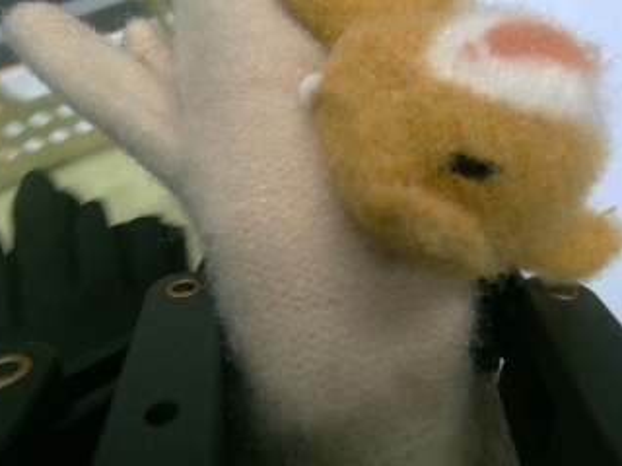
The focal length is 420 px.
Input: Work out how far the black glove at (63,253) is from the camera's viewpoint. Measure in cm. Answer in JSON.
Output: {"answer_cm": 20.6}
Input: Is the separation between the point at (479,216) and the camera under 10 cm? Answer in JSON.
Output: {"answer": true}
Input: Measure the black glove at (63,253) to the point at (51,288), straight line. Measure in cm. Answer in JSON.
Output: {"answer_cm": 1.8}
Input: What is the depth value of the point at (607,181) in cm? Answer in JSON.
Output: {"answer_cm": 22.8}
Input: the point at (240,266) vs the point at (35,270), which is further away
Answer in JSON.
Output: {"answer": "point at (35,270)"}
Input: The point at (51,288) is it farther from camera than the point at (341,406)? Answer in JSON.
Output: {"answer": true}
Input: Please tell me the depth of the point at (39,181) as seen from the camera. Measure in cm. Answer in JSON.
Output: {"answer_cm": 22.4}
